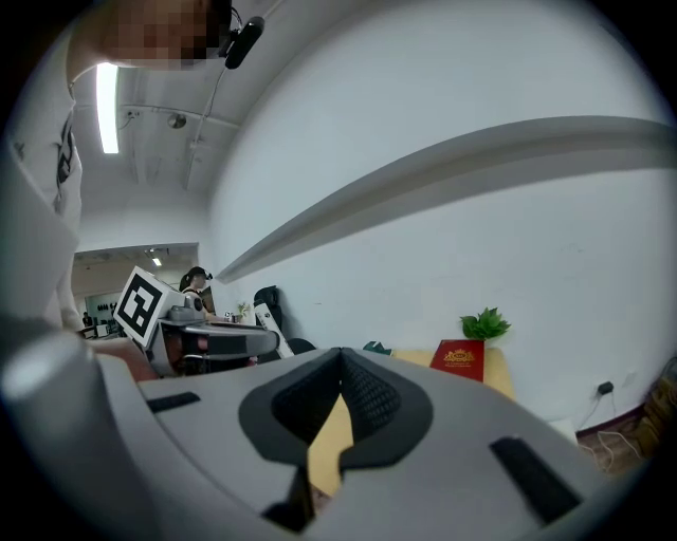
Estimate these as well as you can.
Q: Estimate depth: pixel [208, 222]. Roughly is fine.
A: 2455 mm.
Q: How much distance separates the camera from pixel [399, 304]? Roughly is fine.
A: 697 mm.
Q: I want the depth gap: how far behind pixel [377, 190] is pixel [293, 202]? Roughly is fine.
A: 139 mm.
